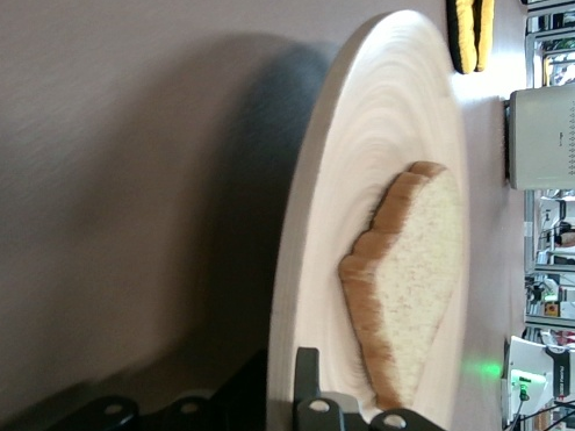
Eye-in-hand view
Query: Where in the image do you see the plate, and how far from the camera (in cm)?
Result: (318,286), 20.6 cm
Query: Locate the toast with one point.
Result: (417,274)
